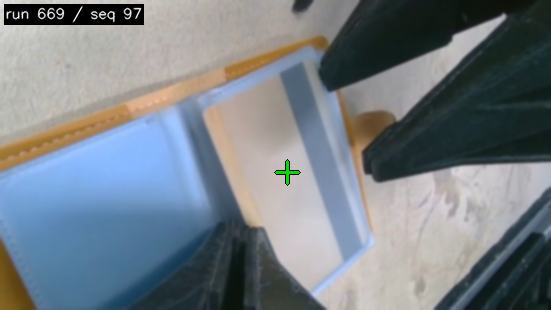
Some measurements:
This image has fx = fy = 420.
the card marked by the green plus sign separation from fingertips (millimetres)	29
